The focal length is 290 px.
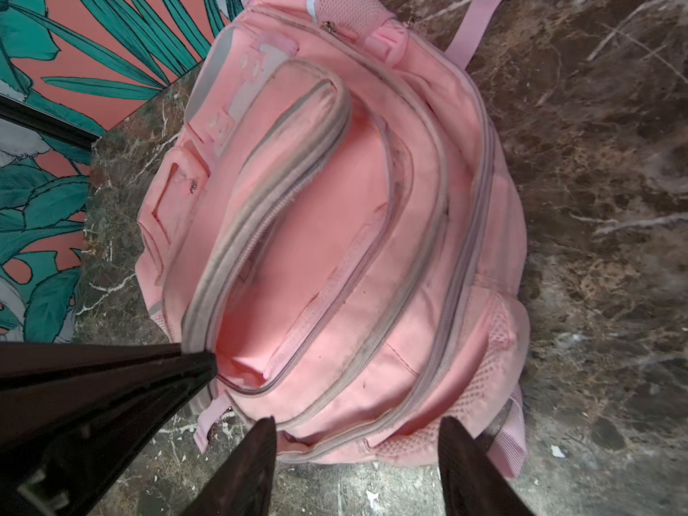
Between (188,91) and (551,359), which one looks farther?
(188,91)

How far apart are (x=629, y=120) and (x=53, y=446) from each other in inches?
13.18

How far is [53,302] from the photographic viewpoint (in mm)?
612

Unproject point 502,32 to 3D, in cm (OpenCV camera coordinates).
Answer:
(13.1, -17.4, 24.0)

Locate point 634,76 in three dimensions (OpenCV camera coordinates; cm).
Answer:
(19.5, -11.4, 19.0)

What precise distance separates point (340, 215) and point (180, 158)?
0.246 m

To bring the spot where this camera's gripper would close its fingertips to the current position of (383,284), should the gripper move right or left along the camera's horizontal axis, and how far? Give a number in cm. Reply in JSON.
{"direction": "right", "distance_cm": 2.1}

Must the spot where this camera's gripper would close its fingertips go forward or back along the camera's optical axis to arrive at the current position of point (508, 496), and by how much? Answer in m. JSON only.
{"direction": "back", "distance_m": 0.037}

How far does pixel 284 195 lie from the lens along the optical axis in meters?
0.140

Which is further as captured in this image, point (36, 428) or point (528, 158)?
point (528, 158)

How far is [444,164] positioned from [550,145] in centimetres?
10.7

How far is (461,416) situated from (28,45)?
0.768 meters

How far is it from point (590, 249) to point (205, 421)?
1.382 ft

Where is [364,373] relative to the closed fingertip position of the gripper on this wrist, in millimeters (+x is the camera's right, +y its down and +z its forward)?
(10, 14, 86)

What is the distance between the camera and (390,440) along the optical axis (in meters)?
0.186

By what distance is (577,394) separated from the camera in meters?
0.180

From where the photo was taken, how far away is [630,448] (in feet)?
0.536

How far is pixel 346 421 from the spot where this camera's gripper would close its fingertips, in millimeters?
109

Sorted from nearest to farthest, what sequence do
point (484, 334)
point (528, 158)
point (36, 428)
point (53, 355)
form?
1. point (36, 428)
2. point (53, 355)
3. point (484, 334)
4. point (528, 158)

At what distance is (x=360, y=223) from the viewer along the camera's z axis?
0.171 m

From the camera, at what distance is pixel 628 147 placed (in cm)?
18.6

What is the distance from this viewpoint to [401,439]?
0.181m

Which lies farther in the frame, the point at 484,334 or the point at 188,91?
the point at 188,91

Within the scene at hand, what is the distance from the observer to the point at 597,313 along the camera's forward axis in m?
0.181

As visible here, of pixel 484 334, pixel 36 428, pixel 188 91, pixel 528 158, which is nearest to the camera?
pixel 36 428

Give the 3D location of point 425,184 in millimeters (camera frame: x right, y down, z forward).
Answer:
(47, -39, 166)

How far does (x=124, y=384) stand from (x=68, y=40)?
0.622m
